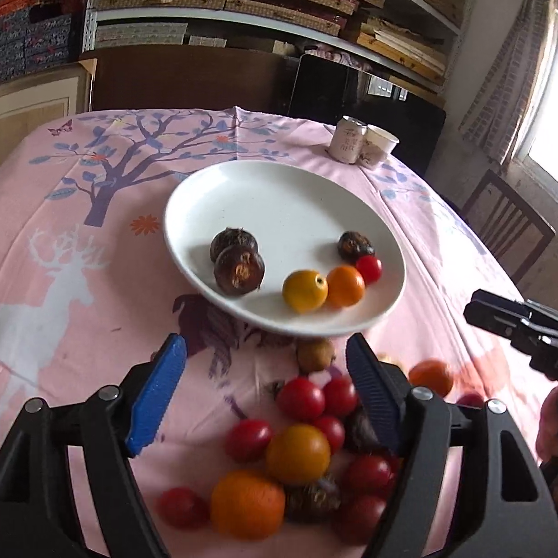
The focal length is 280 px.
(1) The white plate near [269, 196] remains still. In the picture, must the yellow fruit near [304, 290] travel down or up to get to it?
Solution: up
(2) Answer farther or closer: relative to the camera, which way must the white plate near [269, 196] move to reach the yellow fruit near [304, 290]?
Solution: closer
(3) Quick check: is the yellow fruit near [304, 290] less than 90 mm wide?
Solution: yes
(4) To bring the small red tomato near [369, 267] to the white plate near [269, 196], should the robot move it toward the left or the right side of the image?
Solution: left
